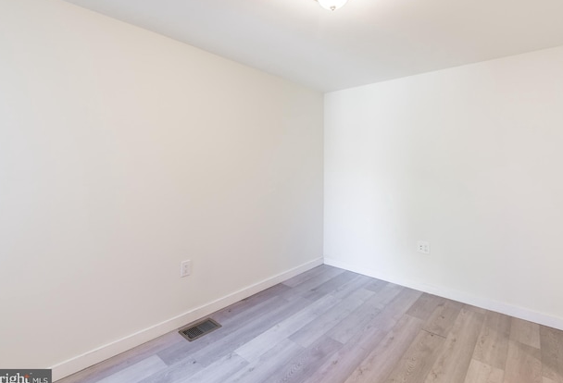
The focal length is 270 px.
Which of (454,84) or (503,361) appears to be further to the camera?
(454,84)

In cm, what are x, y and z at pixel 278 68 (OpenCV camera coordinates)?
(-3, -115, 248)

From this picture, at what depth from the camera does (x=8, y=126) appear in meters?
1.36

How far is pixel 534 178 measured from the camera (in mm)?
2074

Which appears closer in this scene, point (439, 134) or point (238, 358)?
point (238, 358)

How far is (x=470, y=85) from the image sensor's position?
7.58 ft

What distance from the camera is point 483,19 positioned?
1.60m

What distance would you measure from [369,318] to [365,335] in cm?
24

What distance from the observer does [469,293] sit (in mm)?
2413

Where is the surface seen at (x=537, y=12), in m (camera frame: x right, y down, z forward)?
(1.49, -1.04, 1.53)

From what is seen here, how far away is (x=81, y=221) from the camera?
1.60 m

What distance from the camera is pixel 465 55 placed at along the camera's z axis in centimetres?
213

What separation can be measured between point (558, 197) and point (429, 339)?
145 centimetres

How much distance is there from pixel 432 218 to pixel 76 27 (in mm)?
3112

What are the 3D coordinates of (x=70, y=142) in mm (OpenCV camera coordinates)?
(-1227, -289, 1547)

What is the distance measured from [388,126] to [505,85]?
966 millimetres

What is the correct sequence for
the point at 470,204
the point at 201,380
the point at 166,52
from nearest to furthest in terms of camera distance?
the point at 201,380
the point at 166,52
the point at 470,204

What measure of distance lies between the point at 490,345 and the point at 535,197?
118 centimetres

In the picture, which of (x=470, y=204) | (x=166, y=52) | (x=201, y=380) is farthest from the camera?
(x=470, y=204)

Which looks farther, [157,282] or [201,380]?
[157,282]

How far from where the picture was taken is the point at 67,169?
5.06 feet

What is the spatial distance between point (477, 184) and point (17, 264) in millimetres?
3281

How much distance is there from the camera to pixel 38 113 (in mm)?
1441
